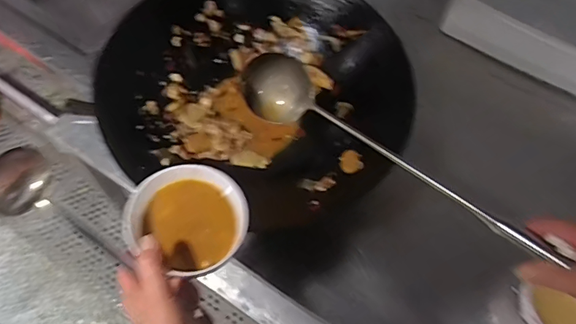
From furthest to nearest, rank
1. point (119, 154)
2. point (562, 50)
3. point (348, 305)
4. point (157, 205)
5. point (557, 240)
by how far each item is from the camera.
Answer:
point (562, 50) → point (348, 305) → point (119, 154) → point (157, 205) → point (557, 240)

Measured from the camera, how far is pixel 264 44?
755 millimetres

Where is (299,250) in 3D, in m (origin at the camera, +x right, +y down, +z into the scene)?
(0.014, 0.121, 0.636)

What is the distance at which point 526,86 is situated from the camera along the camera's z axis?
0.77 meters

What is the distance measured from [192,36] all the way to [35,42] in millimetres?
276

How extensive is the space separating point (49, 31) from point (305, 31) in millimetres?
450

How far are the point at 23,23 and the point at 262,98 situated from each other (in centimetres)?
48.0

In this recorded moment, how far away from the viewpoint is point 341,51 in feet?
2.33

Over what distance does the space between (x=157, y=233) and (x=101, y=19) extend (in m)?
0.84

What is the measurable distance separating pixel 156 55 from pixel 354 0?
0.32m

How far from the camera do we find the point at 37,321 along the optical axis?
1.15m

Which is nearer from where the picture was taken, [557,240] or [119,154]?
[557,240]

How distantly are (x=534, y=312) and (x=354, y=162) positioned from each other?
0.932 ft

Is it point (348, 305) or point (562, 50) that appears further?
point (562, 50)

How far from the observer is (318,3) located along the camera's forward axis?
2.384 ft

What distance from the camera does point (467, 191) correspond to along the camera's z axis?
2.133 feet

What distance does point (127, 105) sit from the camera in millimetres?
628

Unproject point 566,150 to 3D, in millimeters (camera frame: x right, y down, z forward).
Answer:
(434, -20, 747)

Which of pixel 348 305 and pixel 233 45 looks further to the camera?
pixel 233 45

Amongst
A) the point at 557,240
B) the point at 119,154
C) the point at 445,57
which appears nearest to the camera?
the point at 557,240

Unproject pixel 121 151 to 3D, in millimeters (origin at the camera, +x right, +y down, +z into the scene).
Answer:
(-212, -13, 564)

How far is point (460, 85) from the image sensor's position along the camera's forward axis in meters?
0.80

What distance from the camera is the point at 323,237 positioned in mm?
644
